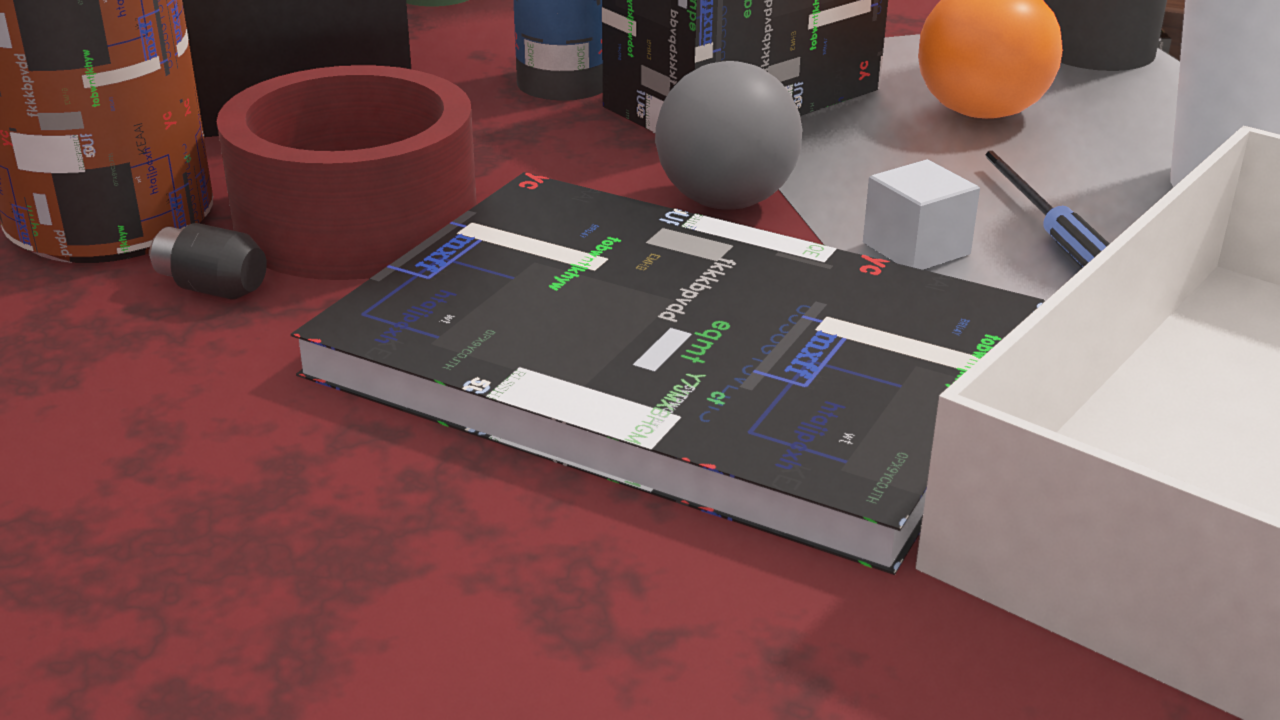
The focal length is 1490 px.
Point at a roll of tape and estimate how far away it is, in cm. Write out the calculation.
Pixel: (352, 189)
Edge pixels: (226, 181), (473, 163)
Apparent size = sqrt((473 - 226)**2 + (181 - 163)**2) = 248 px
Actual size ~ 9.3 cm
Depth = focal length * actual size / apparent size = 1490 * 9.3 / 248 = 55.9 cm
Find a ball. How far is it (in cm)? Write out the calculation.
Pixel: (728, 135)
Edge pixels: (729, 61), (729, 209)
Apparent size = 209 - 61 = 148 px
Actual size ~ 5.8 cm
Depth = focal length * actual size / apparent size = 1490 * 5.8 / 148 = 58.4 cm
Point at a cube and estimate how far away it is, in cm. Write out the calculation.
Pixel: (920, 215)
Edge pixels: (866, 206), (974, 221)
Apparent size = sqrt((974 - 866)**2 + (221 - 206)**2) = 109 px
Actual size ~ 4.1 cm
Depth = focal length * actual size / apparent size = 1490 * 4.1 / 109 = 56.0 cm
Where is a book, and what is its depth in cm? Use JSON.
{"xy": [674, 358], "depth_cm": 48.5}
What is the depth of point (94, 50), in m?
0.527
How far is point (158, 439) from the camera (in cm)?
47.4
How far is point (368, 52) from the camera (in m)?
0.671
